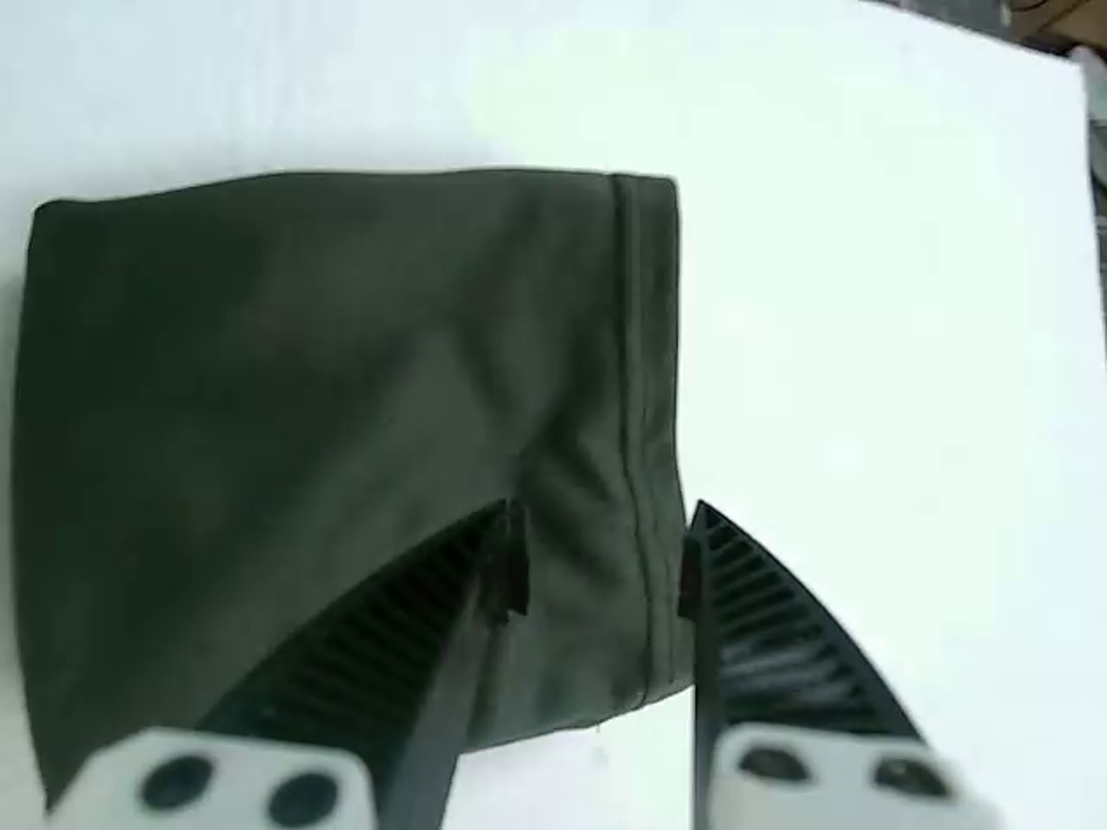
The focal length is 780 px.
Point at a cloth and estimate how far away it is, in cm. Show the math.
Position in the image: (282, 372)
Opposite edges: (15, 491), (675, 471)
Size in pixels = √((675 - 15)² + (491 - 471)²) = 660 px
Actual size ≈ 16.3 cm
Depth = focal length · actual size / size in pixels = 780 · 16.3 / 660 = 19.3 cm
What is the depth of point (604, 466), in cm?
21.3
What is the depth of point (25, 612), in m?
0.173
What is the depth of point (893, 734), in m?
0.082
